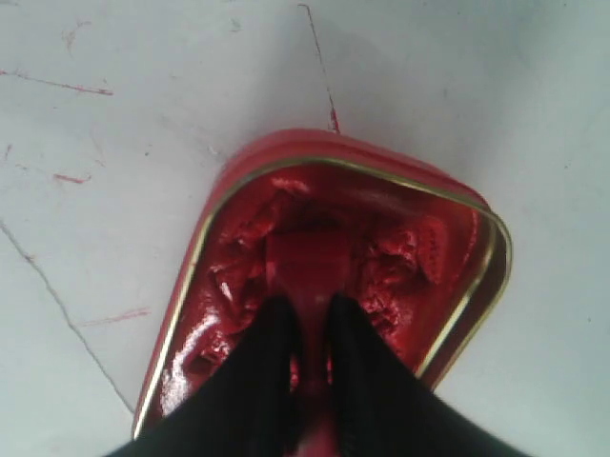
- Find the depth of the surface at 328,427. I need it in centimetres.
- 10.1 cm
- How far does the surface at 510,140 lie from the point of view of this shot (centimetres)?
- 16.5 cm
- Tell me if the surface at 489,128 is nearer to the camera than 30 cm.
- Yes
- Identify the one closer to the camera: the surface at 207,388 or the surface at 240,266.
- The surface at 207,388
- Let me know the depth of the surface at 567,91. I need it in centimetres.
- 16.4 cm
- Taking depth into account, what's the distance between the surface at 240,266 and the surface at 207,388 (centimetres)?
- 5.7 cm
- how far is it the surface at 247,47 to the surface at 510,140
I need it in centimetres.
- 9.5 cm
